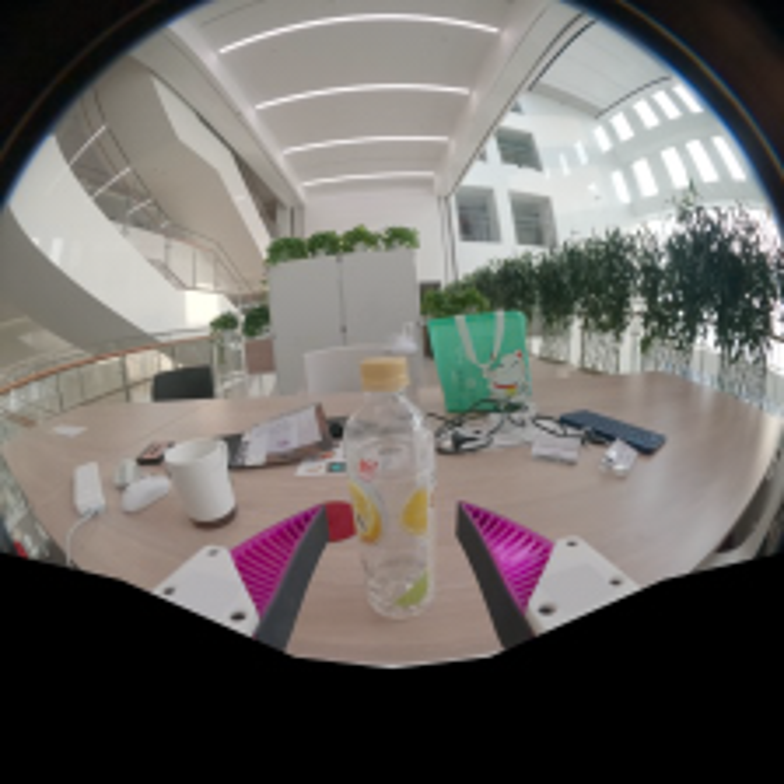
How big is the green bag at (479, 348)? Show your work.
Real size: about 20.4 cm
Edges: (475, 317), (486, 397)
Size in the image = sqrt((486 - 475)^2 + (397 - 317)^2) = 81 px
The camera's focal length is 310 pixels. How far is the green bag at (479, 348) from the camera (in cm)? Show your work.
Depth = focal length * real size / size in the image = 310 * 20.4 / 81 = 78.1 cm
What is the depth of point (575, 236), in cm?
260.3
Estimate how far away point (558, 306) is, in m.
3.250
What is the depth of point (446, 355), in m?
0.780
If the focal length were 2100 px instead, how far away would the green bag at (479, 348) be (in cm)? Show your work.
Depth = focal length * real size / size in the image = 2100 * 20.4 / 81 = 528.9 cm
